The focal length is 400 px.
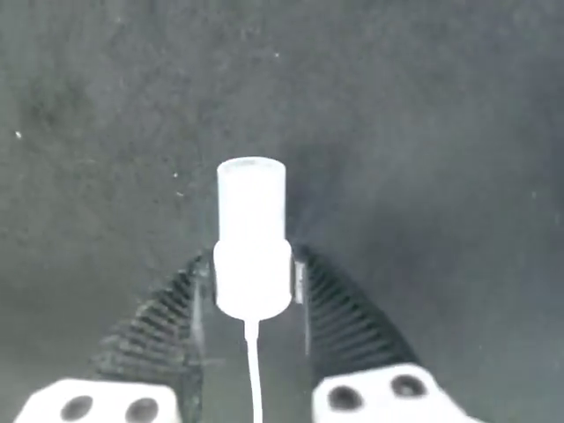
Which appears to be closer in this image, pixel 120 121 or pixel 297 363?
pixel 120 121

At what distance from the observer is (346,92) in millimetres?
117

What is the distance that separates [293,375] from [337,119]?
108 mm

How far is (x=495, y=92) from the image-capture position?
0.385 feet

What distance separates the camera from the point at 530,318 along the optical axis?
0.153 metres

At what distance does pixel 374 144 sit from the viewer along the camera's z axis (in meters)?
0.124

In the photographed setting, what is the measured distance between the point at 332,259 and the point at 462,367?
76mm

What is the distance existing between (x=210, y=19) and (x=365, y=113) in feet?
0.168

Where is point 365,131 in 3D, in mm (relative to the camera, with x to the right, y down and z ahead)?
(27, -23, 122)

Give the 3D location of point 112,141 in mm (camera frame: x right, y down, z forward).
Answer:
(-51, -21, 124)

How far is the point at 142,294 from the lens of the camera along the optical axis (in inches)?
5.88

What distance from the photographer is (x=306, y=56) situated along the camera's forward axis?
11.3 cm

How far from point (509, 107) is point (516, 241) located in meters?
0.048

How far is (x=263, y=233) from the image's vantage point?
10.9 cm

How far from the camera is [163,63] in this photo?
4.49 inches

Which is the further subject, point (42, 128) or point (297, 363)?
point (297, 363)

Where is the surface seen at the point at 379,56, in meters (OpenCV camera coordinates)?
(0.029, -0.043, 0.113)

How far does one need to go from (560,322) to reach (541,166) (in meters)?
0.068

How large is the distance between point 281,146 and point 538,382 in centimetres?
14.9

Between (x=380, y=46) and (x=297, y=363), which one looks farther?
(x=297, y=363)

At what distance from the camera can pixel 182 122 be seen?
4.77 inches
